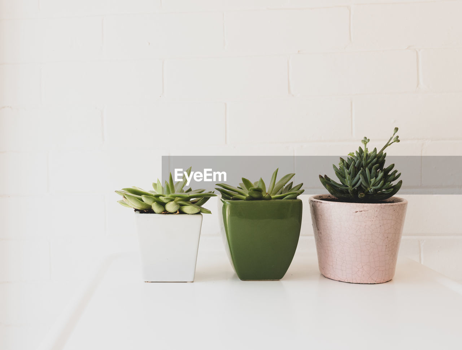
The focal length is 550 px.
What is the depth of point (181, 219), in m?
0.78
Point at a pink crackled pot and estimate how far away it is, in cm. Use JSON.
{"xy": [357, 238], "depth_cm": 78.1}
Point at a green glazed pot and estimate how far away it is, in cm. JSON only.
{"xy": [262, 237], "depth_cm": 78.6}
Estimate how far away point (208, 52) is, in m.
1.01
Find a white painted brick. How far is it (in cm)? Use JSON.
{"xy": [354, 73], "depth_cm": 99.7}
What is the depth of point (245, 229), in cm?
78.5
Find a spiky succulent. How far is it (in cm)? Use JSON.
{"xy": [166, 198], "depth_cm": 78.1}
